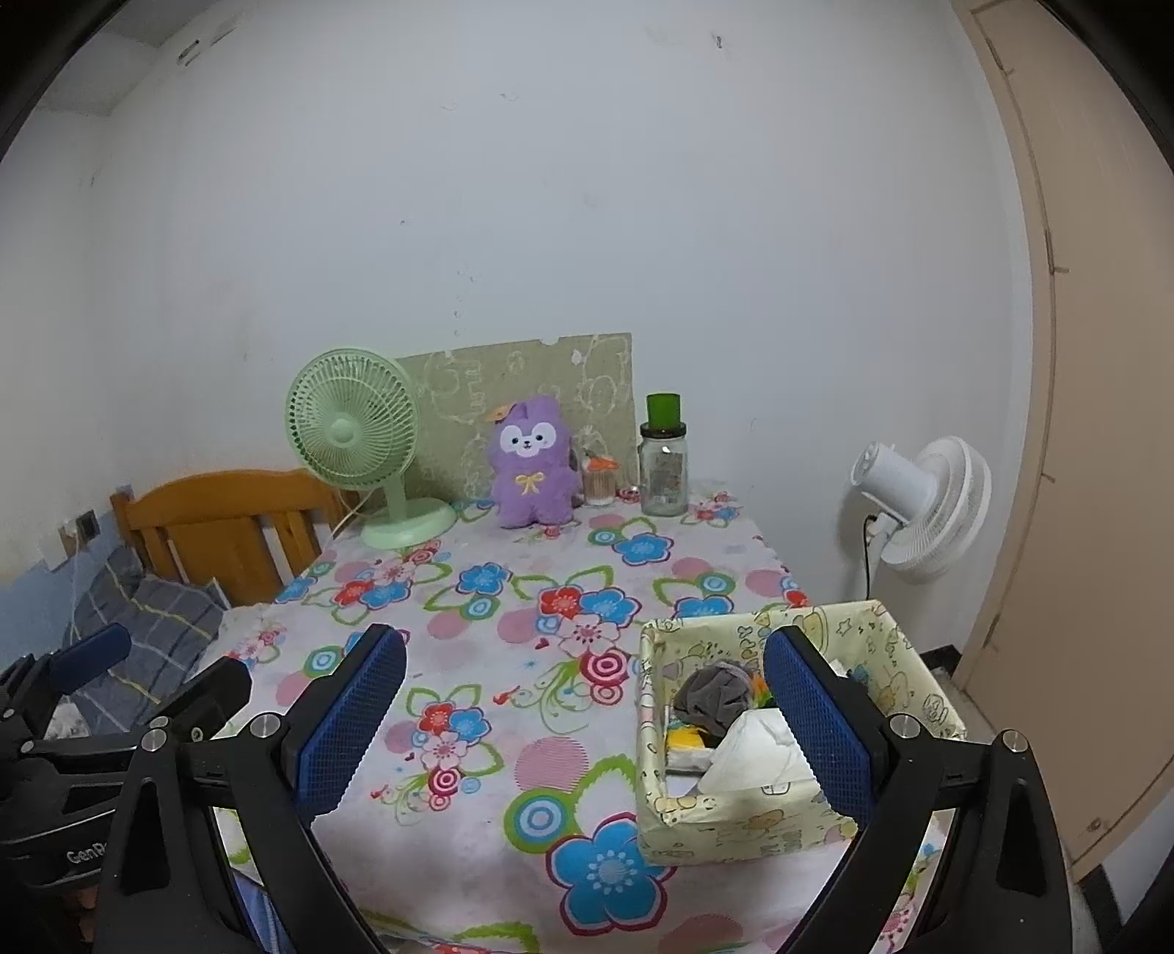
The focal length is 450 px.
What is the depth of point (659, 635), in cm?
31.3
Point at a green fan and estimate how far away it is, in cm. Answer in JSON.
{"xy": [352, 434], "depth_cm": 56.2}
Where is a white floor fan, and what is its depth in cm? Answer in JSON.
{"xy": [924, 505], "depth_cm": 63.6}
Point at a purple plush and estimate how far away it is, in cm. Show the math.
Pixel: (529, 461)
Opposite edges: (491, 465), (569, 459)
Size in the image = √((569 − 491)² + (465 − 459)²) = 78 px
Real size ≈ 12.7 cm
Distance from the camera = focal length × real size / size in the image = 450 × 12.7 / 78 = 73.3 cm
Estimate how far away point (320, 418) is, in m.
0.552
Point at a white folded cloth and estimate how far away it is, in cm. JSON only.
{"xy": [756, 756], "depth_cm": 20.7}
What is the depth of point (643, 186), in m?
0.628
